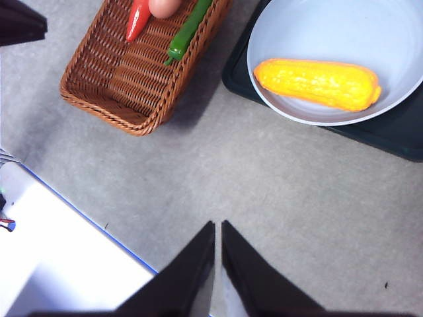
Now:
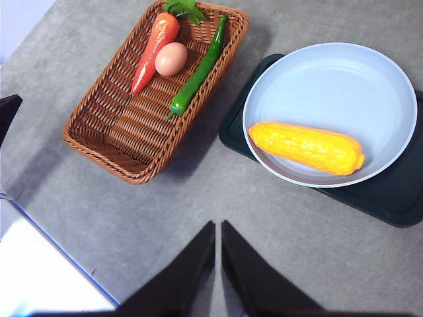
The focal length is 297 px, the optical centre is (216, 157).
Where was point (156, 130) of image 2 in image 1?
[155, 79]
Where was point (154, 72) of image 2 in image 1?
[149, 16]
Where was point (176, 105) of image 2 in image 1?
[175, 49]
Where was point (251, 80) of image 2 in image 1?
[255, 16]
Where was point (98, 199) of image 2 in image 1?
[104, 155]
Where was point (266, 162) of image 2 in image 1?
[273, 103]
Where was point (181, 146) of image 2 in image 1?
[183, 94]
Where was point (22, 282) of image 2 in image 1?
[38, 240]
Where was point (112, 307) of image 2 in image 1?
[128, 257]
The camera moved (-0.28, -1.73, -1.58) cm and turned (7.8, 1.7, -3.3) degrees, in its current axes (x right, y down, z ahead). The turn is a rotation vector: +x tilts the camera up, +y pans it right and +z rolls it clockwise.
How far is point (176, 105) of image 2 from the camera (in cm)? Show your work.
In image 1: (175, 49)
Lens distortion: small
With the camera's turn undone = (175, 49) rotated by (-7.8, -1.7, 3.3) degrees = (173, 90)
Disparity in y = 90 - 105 = -15 px
Pixels from centre = 90 - 157 = -67 px
Depth = (focal length * move down - pixels from centre * move ahead) / disparity = (297 * (-1.73) - (-67) * (-1.58)) / (-15) = (-513.81 - 105.86) / (-15) = -619.67 / (-15) = 41.3 cm
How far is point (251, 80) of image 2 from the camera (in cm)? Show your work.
In image 1: (255, 16)
Lens distortion: small
With the camera's turn undone = (255, 16) rotated by (-7.8, -1.7, 3.3) degrees = (251, 65)
Disparity in y = 65 - 80 = -15 px
Pixels from centre = 65 - 157 = -92 px
Depth = (focal length * move down - pixels from centre * move ahead) / disparity = (297 * (-1.73) - (-92) * (-1.58)) / (-15) = (-513.81 - 145.36) / (-15) = -659.17 / (-15) = 43.9 cm
